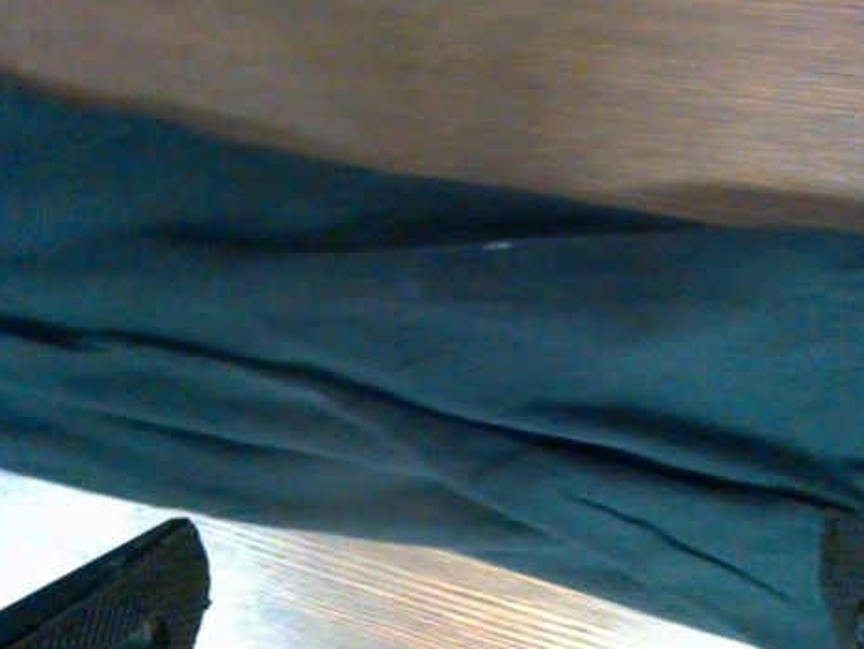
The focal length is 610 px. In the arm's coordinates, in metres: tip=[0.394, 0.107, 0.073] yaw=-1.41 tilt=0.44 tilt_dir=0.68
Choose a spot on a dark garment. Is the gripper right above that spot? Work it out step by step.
Dark garment: pixel (578, 391)
Spot straight below the gripper: (557, 440)
Error right in the picture ≈ 0.005 m
Error up in the picture ≈ 0.014 m
Picture right, in the arm's axes = (cos(yaw), sin(yaw)) = (cos(-1.41), sin(-1.41)) = (0.160, -0.987)
Picture up, in the arm's axes = (-sin(yaw), cos(yaw)) = (0.987, 0.160)
Move = error right × picture right + error up × picture up = 0.005 × (0.160, -0.987) + 0.014 × (0.987, 0.160) = (0.015, -0.003) m
Target = tip + move = (0.394, 0.107) + (0.015, -0.003) = (0.409, 0.104) m
Distance to move = √(0.015² + (-0.003)²) = 0.015 m
Lined up (within 0.02 m)? 0.015 < 0.02, so yes
